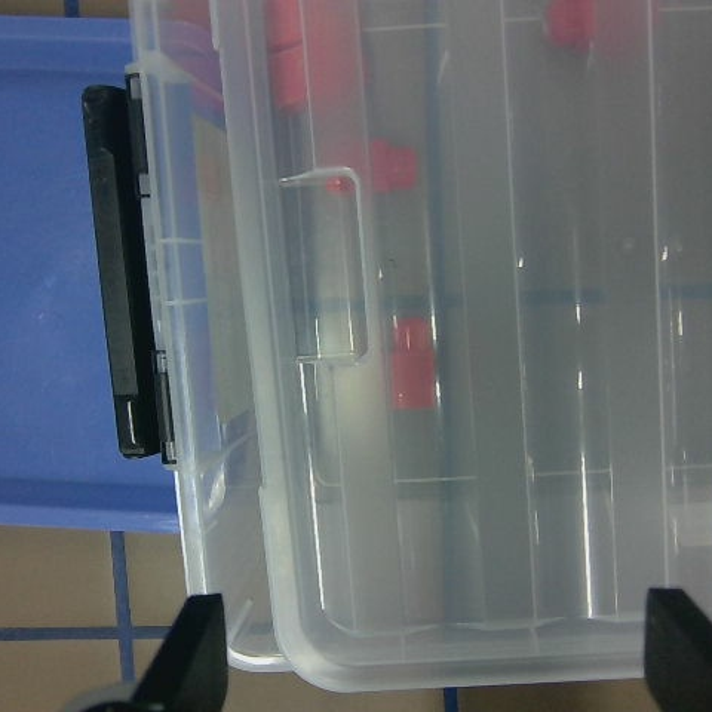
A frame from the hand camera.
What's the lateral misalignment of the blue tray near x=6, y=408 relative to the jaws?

In the left-right direction, the blue tray near x=6, y=408 is displaced from the claw by 27.7 cm left.

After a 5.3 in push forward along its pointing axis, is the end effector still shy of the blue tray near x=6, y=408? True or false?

True

